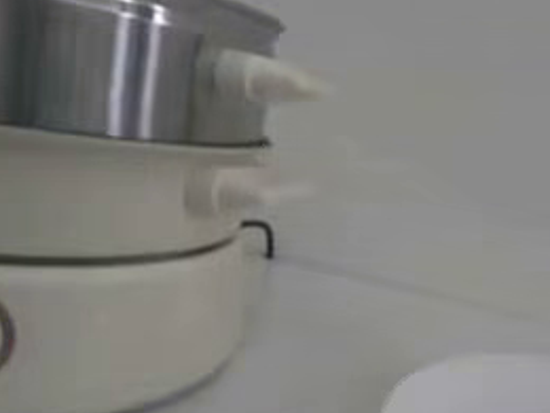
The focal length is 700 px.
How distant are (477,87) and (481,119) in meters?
0.03

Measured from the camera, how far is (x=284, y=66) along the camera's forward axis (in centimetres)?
38.5

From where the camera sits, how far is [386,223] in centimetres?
71.7

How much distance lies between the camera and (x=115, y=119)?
0.34 m

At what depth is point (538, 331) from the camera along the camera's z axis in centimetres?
62.4

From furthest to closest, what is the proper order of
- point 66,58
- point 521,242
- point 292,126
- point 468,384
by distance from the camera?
point 292,126 → point 521,242 → point 468,384 → point 66,58

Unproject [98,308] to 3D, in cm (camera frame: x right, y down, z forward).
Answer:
(-8.4, 5.0, 36.1)

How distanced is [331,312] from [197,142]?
0.912ft

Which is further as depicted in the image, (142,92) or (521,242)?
(521,242)

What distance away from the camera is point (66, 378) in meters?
0.36

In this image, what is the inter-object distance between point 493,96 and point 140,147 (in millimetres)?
426

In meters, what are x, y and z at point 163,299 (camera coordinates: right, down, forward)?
(-0.057, 0.050, 0.385)

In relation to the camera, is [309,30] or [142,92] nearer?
[142,92]

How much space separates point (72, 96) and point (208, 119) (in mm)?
72

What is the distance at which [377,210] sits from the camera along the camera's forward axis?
0.72 meters

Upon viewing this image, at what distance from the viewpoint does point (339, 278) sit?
2.370 feet

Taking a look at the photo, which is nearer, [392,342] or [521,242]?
[392,342]

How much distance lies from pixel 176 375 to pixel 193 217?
0.305ft

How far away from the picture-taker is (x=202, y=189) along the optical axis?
37.5 cm

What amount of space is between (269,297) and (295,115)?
8.16 inches

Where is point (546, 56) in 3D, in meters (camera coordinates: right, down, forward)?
(0.258, -0.145, 0.642)

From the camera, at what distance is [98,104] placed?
339mm

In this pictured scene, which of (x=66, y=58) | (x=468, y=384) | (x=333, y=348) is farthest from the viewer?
(x=333, y=348)
